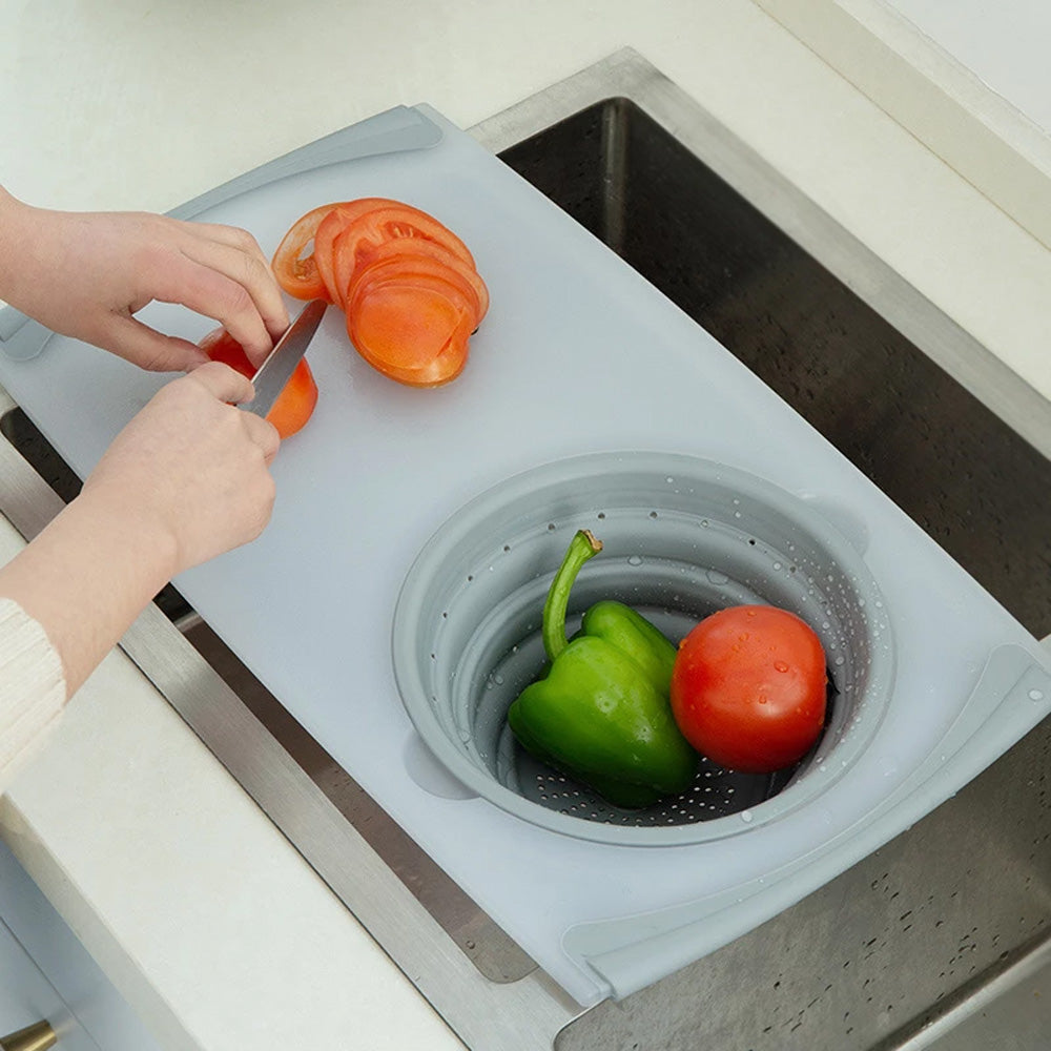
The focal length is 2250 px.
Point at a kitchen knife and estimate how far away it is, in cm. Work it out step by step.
Position in the image: (284, 358)
Edges: (251, 411), (321, 300)
Span in pixels = √((321 − 251)² + (411 − 300)²) = 131 px
Real span ≈ 6.1 cm
Depth = focal length × real span ÷ span in pixels = 2250 × 6.1 ÷ 131 = 104.8 cm
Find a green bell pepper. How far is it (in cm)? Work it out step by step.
Position in the image: (604, 698)
Edges: (573, 538), (636, 807)
Span in pixels = √((636 − 573)² + (807 − 538)²) = 276 px
Real span ≈ 12.7 cm
Depth = focal length × real span ÷ span in pixels = 2250 × 12.7 ÷ 276 = 103.5 cm
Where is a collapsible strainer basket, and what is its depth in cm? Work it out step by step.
Position in the image: (654, 574)
Edges: (393, 637), (881, 612)
Span in pixels = √((881 − 393)² + (637 − 612)²) = 489 px
Real span ≈ 23.0 cm
Depth = focal length × real span ÷ span in pixels = 2250 × 23.0 ÷ 489 = 105.8 cm
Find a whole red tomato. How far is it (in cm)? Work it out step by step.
Position in the image: (749, 687)
Edges: (749, 605), (751, 771)
Span in pixels = √((751 − 749)² + (771 − 605)²) = 166 px
Real span ≈ 7.3 cm
Depth = focal length × real span ÷ span in pixels = 2250 × 7.3 ÷ 166 = 98.9 cm
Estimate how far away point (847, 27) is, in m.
1.24
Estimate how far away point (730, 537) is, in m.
1.07
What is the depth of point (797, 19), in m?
1.27
